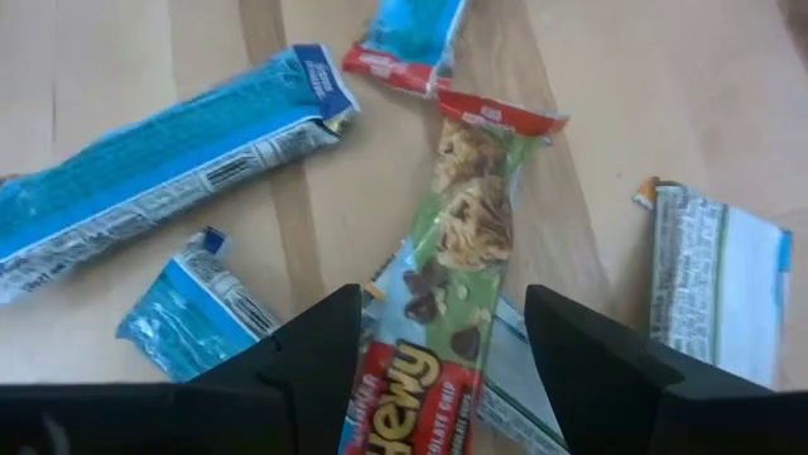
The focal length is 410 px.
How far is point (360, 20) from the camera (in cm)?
15.4
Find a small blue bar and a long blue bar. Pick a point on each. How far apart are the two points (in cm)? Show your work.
Small blue bar: at (404, 32), depth ≈ 13.6 cm
Long blue bar: at (153, 166), depth ≈ 12.3 cm
Offset across the image ≈ 8.9 cm
Depth offset = 13.6 − 12.3 = 1.3 cm
Distance = √(offset across the image² + depth offset²) = √(8.9² + 1.3²) = 9.0 cm
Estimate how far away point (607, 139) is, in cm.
14.0
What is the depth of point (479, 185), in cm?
11.2
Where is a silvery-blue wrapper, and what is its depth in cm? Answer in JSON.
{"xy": [707, 291], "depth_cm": 10.7}
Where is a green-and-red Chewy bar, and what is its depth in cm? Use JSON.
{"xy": [455, 271], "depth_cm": 10.7}
